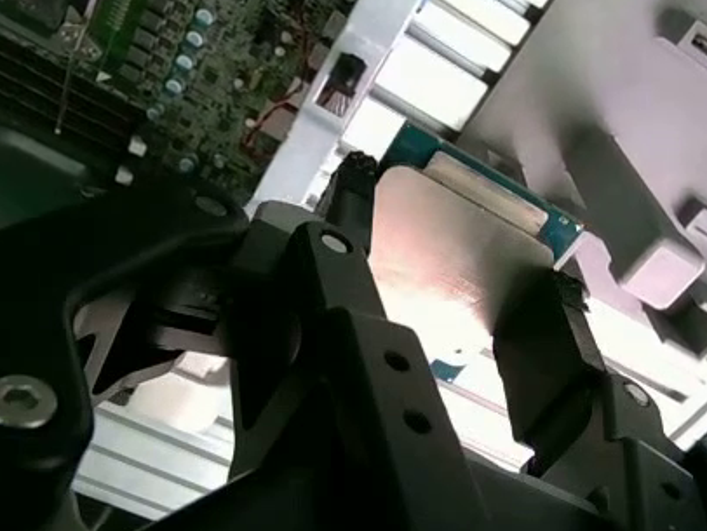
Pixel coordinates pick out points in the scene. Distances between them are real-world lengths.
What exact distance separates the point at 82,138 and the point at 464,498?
0.377 m

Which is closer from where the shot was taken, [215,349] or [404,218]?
[215,349]

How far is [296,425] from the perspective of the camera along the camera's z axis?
87mm

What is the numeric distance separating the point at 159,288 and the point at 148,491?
1.742ft

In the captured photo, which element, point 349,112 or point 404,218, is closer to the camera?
point 404,218

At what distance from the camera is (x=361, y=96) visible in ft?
0.743

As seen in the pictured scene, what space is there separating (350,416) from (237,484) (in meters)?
0.014

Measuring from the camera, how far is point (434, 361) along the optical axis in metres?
0.163

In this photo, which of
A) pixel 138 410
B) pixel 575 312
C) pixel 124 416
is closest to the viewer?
pixel 575 312

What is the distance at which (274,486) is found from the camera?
0.073 metres

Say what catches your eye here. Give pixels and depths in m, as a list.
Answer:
- cpu [457, 253]: 0.145 m

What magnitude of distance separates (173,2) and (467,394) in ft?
1.055

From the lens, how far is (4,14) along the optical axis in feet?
1.201

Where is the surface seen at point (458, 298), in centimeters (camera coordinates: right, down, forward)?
(2.3, 0.7, 15.0)

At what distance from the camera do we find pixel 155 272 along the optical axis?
95 millimetres

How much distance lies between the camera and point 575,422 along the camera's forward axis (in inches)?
4.67

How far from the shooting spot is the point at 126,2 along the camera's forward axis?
1.183 feet

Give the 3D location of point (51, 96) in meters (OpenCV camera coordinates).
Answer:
(-0.163, -0.091, 0.387)
